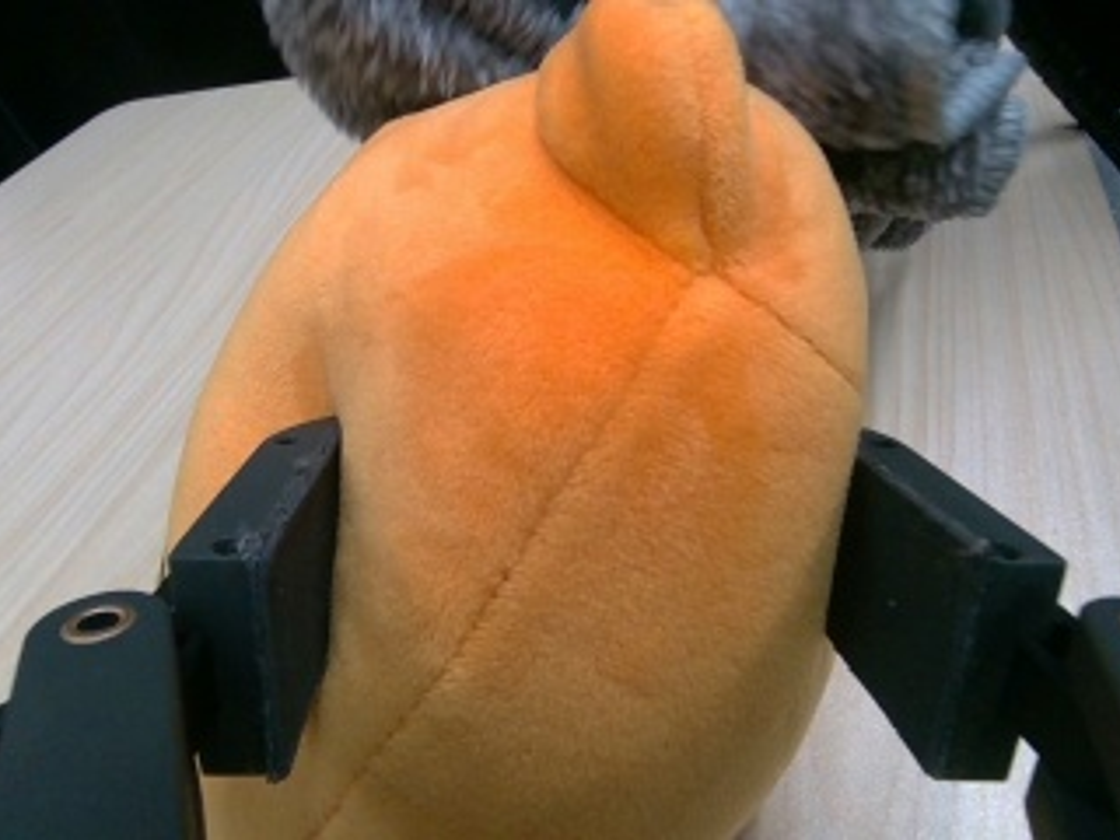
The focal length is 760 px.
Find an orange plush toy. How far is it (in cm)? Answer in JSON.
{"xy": [554, 302], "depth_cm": 7.6}
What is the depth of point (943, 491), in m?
0.077
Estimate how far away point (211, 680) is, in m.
0.067
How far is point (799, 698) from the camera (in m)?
0.087
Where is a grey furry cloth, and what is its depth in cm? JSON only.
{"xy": [439, 43], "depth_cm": 13.0}
